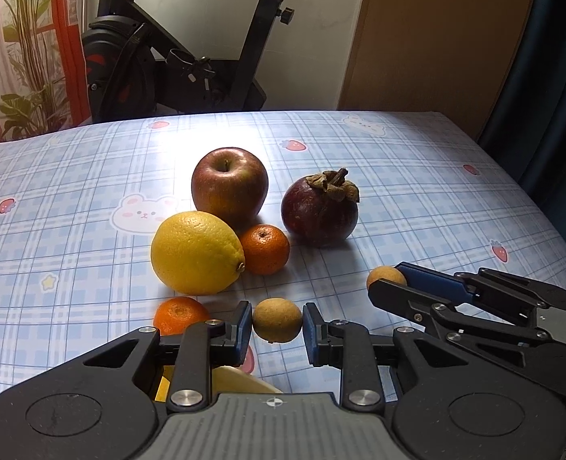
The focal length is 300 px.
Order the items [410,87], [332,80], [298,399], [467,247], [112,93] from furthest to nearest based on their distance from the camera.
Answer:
[332,80]
[112,93]
[410,87]
[467,247]
[298,399]

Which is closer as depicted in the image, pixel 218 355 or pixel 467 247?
pixel 218 355

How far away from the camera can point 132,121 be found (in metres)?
0.362

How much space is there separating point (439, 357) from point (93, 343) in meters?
0.205

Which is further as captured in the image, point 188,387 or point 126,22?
point 126,22

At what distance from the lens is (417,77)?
48.3cm

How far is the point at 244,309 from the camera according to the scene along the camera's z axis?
0.127 m

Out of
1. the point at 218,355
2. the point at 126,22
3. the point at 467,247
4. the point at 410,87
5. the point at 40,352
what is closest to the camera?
the point at 218,355

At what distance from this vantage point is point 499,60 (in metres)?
0.398

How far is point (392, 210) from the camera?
0.962 ft

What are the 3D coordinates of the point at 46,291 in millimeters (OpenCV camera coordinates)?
(-191, 48, 184)

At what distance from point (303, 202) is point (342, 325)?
0.129 metres

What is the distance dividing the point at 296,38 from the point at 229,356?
3.881 feet

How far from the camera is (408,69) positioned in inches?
18.74

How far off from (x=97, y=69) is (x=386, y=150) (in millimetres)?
1063

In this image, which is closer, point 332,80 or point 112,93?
point 112,93

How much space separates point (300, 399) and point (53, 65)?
105.5cm

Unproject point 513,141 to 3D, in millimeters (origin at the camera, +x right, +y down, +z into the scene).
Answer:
(476, -184, 466)

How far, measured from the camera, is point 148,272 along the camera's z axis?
0.702 feet

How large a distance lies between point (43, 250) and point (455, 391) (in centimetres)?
29.9

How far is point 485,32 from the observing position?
1.220 ft

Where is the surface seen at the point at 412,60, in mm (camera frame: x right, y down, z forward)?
(244, -317, 462)

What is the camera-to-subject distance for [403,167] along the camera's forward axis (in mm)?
350
